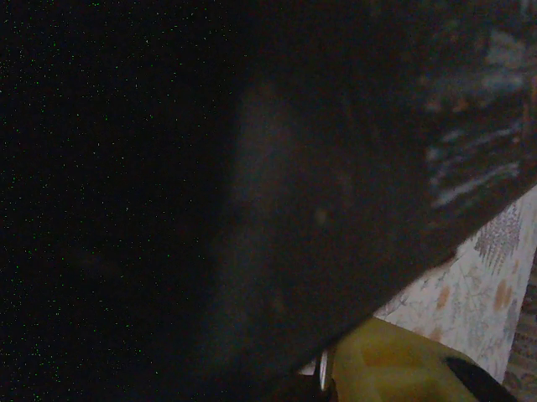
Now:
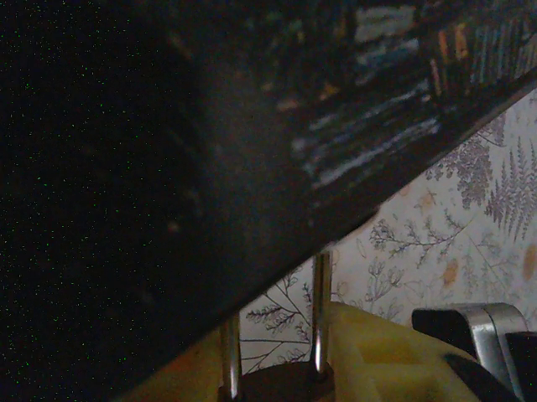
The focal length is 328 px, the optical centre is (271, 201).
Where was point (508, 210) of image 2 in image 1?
[491, 248]
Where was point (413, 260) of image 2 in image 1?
[419, 284]
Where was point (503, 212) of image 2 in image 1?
[487, 249]
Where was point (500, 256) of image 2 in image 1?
[479, 288]
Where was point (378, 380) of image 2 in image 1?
on the gripper
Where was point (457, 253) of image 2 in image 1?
[450, 281]
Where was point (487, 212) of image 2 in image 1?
[476, 247]
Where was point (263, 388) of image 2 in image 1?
moved
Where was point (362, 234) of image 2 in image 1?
hidden
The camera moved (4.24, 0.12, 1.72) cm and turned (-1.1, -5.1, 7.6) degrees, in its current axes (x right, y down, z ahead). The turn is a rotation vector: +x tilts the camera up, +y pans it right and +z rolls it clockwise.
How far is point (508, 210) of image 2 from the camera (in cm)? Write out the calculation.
Same point in image 1: (491, 248)
Lens distortion: small
Without the rotation = (491, 248) rotated by (1.1, 5.1, -7.6) degrees = (540, 211)
Disparity in x = 540 - 508 = 32 px
Pixels from centre = 540 - 271 = 269 px
Depth = (focal length · move right - pixels from centre · move ahead) / disparity = (328 · 4.24 - 269 · 1.72) / 32 = (1390.72 - 462.68) / 32 = 928.04 / 32 = 29.0 cm
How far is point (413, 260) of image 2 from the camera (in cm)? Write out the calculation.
Same point in image 1: (419, 284)
Lens distortion: small
Without the rotation = (419, 284) rotated by (1.1, 5.1, -7.6) degrees = (465, 258)
Disparity in x = 465 - 413 = 52 px
Pixels from centre = 465 - 271 = 194 px
Depth = (focal length · move right - pixels from centre · move ahead) / disparity = (328 · 4.24 - 194 · 1.72) / 52 = (1390.72 - 333.68) / 52 = 1057.04 / 52 = 20.3 cm
